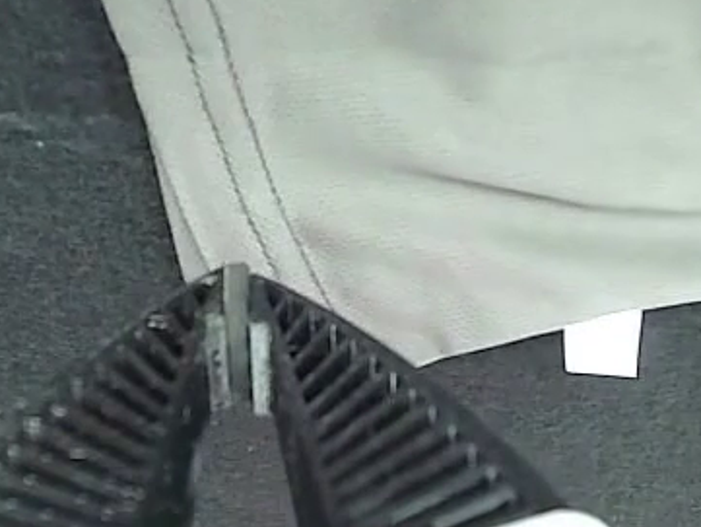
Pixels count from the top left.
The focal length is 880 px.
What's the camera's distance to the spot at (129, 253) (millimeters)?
190 mm
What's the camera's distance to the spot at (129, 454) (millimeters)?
96 mm
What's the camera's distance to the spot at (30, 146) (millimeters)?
176 mm
